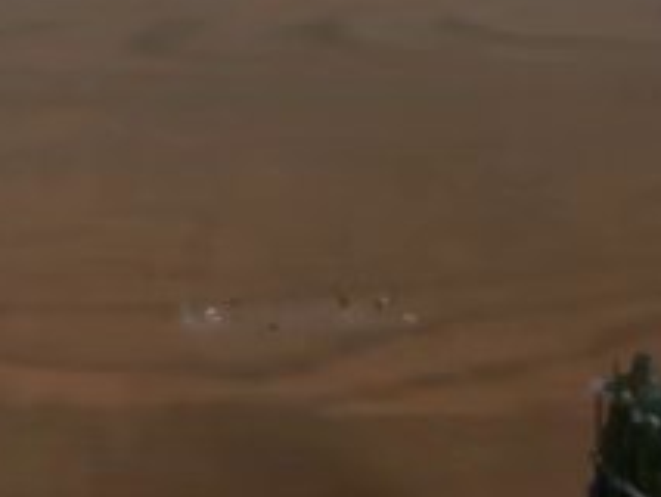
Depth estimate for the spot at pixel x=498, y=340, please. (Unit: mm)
365
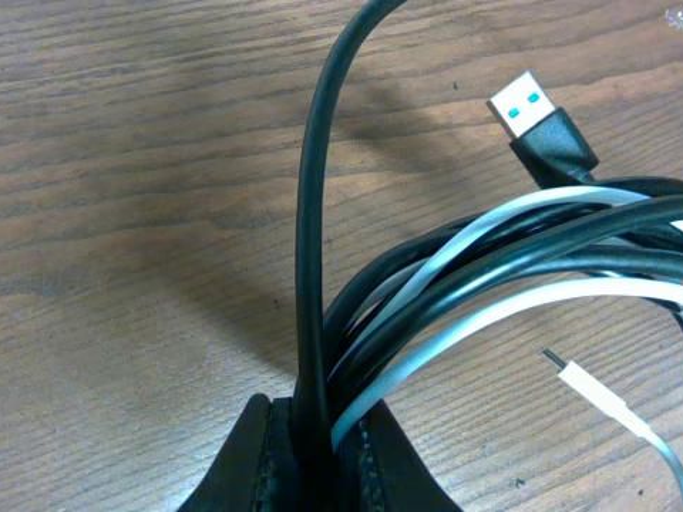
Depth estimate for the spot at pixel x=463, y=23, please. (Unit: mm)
261
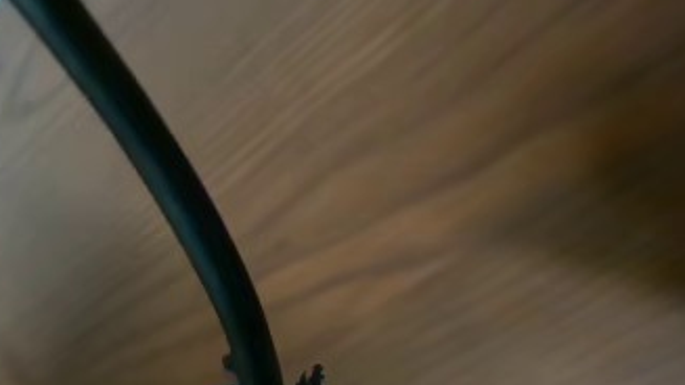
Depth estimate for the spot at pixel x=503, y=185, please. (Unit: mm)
211
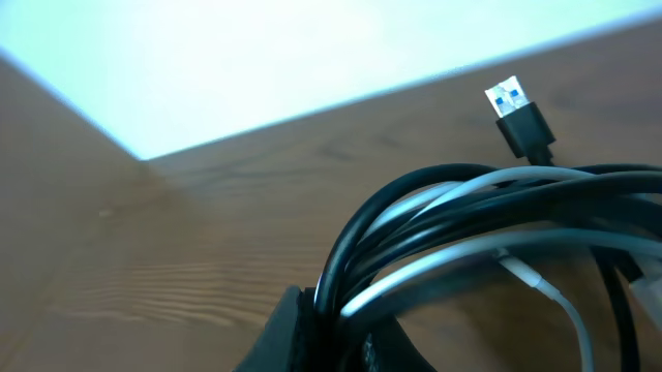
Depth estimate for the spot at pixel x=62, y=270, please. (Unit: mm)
613
